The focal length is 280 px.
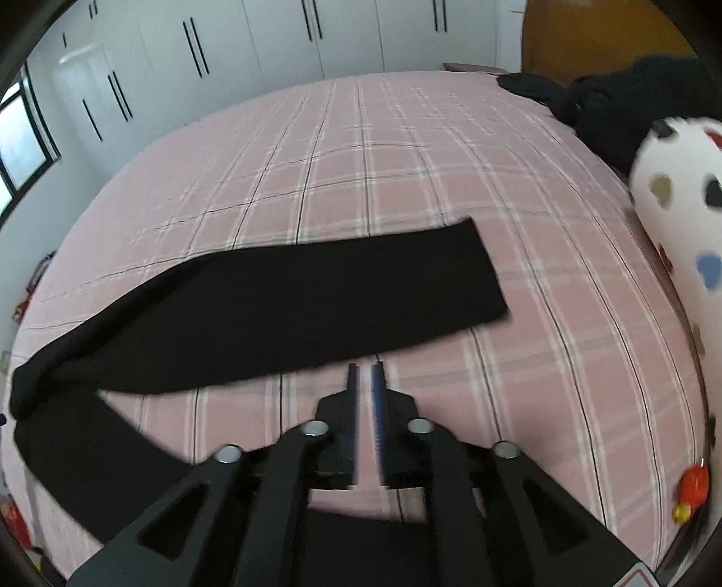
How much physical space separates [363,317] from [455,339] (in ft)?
0.224

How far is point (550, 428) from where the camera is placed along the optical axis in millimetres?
137

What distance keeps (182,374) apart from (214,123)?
0.838 metres

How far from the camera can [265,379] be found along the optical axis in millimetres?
186

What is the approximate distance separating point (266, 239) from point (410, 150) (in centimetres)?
22.9

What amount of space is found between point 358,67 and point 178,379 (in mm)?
1680

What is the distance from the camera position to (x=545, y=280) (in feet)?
0.653

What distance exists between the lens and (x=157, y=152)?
67.1 centimetres

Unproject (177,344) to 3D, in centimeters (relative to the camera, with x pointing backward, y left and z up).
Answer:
(-21.2, 16.4, -3.9)

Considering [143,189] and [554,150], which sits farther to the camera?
[143,189]

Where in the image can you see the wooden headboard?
(586, 40)

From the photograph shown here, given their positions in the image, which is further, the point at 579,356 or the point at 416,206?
the point at 416,206

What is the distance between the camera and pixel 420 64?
112.5 centimetres

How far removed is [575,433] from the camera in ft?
0.426

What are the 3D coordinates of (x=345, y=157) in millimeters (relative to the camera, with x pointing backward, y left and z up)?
(-346, 19, 195)

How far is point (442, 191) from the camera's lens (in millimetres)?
277

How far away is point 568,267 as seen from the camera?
202 mm

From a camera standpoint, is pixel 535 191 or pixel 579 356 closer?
pixel 579 356
